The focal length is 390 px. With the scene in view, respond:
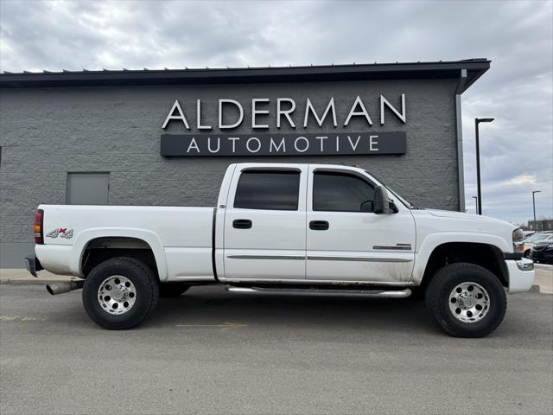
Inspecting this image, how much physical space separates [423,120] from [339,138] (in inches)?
91.9

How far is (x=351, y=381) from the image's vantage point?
342 cm

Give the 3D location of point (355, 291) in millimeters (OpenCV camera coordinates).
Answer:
(962, 1025, 4805)

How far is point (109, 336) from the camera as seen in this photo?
185 inches

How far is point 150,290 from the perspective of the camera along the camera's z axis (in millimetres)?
4891

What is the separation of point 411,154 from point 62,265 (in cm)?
876

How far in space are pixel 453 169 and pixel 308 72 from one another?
4.67 metres

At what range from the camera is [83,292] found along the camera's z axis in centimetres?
492

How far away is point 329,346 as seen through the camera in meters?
4.36

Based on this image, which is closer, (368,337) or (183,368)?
(183,368)

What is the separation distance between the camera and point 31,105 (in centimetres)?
1156

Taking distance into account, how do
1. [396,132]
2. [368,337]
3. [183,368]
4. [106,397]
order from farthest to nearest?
[396,132] → [368,337] → [183,368] → [106,397]

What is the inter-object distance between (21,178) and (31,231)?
157 centimetres

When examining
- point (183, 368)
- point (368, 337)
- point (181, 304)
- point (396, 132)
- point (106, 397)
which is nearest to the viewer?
point (106, 397)

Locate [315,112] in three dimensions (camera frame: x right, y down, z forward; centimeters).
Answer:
(109, -261, 1091)

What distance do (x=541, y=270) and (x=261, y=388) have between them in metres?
12.6

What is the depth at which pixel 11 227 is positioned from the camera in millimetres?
11320

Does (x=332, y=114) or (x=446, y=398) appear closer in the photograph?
(x=446, y=398)

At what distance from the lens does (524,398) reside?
3.15 metres

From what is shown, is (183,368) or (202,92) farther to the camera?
(202,92)

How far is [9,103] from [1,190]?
8.50 ft

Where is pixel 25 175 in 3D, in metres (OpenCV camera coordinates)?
(-7.26, -0.94, 11.41)

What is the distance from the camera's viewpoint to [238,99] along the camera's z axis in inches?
440
